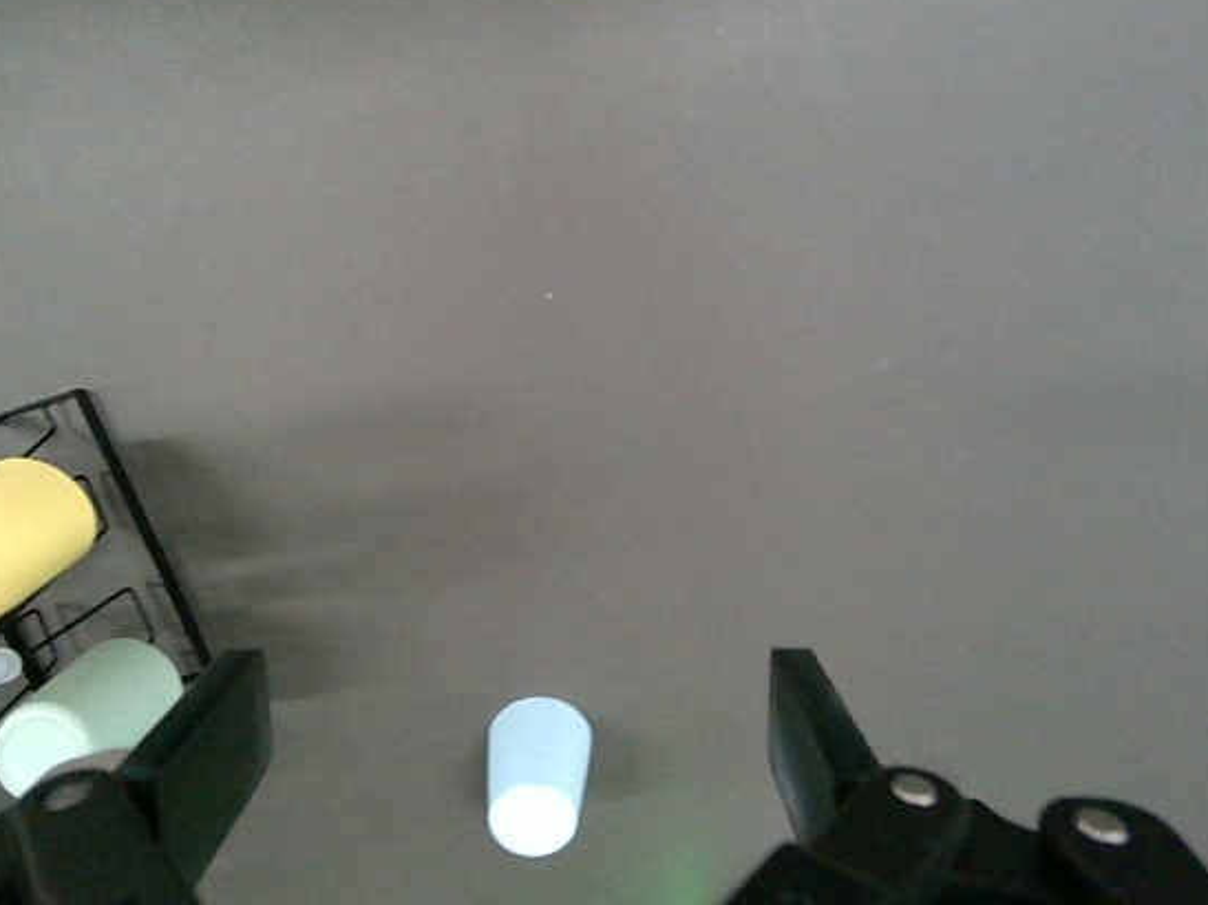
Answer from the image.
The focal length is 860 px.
Input: Please estimate the real-world length of the light blue cup, taking its longest visible dimension. No need to be exact. Reply in plain English.
Output: I'd put the light blue cup at 107mm.
Input: Would the light blue cup go between two walls 30mm apart? Write 1 for yes and 0 for no.
Output: 0
